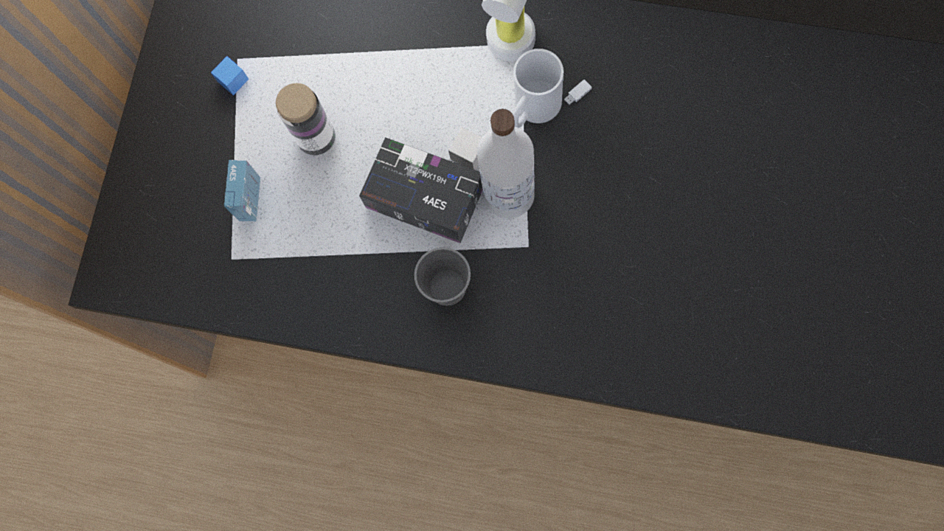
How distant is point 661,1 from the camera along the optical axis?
6.760 ft

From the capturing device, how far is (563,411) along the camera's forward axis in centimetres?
231.9

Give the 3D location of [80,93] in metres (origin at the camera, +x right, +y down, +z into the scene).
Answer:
(-0.611, -0.268, 1.604)

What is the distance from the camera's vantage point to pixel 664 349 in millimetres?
1490

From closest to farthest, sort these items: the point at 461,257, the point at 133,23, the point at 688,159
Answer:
the point at 461,257, the point at 688,159, the point at 133,23

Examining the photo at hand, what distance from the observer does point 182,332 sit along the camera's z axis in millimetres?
2195

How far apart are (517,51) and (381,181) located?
11.67 inches

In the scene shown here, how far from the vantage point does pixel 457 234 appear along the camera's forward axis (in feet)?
4.920

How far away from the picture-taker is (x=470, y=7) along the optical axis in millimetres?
1639

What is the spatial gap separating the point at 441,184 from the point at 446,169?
0.081ft

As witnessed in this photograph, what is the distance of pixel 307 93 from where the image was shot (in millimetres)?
1461

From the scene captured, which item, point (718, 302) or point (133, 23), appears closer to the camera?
point (718, 302)

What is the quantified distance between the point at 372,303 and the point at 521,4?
485 mm

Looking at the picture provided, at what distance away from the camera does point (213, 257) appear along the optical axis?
1567 mm

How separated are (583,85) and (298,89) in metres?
0.438

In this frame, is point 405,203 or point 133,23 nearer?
point 405,203

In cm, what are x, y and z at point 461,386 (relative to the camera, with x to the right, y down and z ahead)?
(-2.4, 27.6, 234.7)
